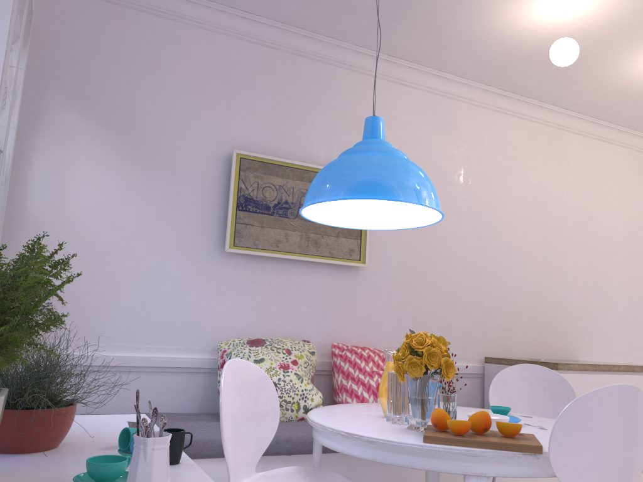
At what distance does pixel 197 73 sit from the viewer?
3.41 meters

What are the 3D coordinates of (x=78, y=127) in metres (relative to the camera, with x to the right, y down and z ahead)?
(-1.34, -0.63, 3.07)

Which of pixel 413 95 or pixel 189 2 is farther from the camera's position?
pixel 413 95

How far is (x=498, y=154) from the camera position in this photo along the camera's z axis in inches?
174

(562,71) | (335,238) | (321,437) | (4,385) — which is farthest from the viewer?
(562,71)

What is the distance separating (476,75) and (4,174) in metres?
3.25

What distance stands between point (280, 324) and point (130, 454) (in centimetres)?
213

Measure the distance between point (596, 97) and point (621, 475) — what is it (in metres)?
3.64

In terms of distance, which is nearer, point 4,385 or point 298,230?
point 4,385

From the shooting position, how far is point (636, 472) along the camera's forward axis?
5.54ft

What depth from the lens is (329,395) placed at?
352cm

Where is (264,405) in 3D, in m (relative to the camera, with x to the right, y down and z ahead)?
(-0.21, 0.61, 2.07)

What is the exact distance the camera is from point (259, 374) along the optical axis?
2075 mm

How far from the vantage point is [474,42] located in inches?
148

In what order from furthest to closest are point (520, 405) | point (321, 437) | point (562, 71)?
point (562, 71)
point (520, 405)
point (321, 437)

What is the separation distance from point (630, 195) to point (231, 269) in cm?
382

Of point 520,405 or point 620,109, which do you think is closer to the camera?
point 520,405

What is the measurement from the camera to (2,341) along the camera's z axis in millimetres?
1096

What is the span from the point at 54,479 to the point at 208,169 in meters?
2.40

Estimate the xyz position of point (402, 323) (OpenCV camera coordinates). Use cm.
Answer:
(56, 57, 383)

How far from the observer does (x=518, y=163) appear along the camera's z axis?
177 inches

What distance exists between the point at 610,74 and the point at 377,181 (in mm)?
3050

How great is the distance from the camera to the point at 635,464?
1.68 m
